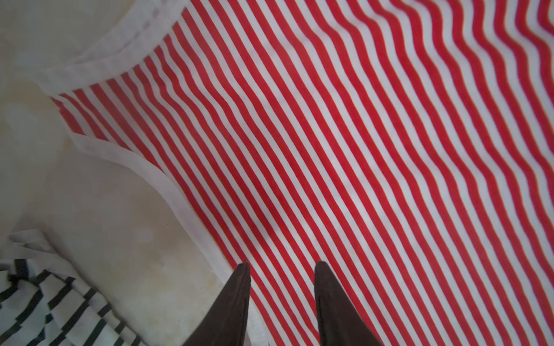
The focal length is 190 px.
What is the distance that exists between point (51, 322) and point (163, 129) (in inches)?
5.91

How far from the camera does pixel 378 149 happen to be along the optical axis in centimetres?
12.2

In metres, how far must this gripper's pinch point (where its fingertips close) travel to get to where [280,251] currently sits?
0.045

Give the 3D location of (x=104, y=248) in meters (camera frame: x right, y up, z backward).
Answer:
(-0.140, -0.060, -0.155)

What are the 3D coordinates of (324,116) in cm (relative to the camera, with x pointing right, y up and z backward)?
(2.9, 3.1, -12.2)

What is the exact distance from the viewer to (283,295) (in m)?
0.144

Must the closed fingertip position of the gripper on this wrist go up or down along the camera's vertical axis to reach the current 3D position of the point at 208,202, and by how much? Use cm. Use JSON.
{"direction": "up", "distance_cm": 2.8}

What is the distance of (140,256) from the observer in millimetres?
152

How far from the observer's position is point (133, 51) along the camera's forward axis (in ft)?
0.425

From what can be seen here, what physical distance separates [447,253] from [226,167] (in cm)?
15.6

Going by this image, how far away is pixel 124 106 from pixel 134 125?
13mm

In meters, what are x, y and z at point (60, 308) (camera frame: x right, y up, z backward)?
(-0.158, -0.095, -0.140)

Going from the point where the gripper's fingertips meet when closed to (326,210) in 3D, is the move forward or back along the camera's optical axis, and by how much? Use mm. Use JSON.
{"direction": "forward", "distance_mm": 37}

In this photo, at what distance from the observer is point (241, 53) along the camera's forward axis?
0.122 m

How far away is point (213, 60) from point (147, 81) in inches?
1.91

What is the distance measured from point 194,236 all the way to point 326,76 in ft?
0.457

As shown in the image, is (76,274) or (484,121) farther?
(76,274)

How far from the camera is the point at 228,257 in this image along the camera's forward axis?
14.4cm

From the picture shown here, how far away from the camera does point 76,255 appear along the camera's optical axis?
158mm

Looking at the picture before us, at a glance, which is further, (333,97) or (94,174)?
(94,174)

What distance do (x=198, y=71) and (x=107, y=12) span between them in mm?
71

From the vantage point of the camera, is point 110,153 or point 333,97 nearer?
point 333,97

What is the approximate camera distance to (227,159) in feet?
0.438

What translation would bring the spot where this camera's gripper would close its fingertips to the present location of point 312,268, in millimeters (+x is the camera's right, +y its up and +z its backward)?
(25, -16, -44)

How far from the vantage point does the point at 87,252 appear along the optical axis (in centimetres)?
15.7
